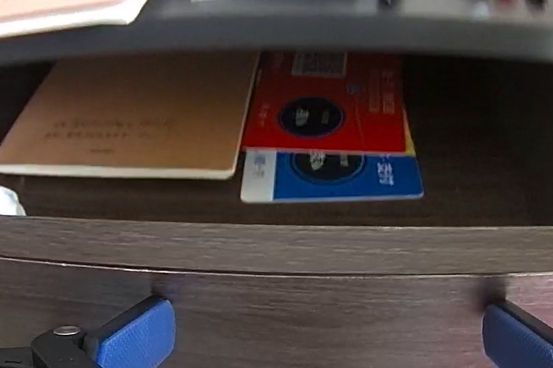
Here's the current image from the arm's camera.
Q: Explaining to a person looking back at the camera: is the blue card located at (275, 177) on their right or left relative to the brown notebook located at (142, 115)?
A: left
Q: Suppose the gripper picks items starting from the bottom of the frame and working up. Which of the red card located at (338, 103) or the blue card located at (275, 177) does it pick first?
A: the blue card
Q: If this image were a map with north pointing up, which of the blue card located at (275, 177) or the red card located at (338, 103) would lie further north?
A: the red card
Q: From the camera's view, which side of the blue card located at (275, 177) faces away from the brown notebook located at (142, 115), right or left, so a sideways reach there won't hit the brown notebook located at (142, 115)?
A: right
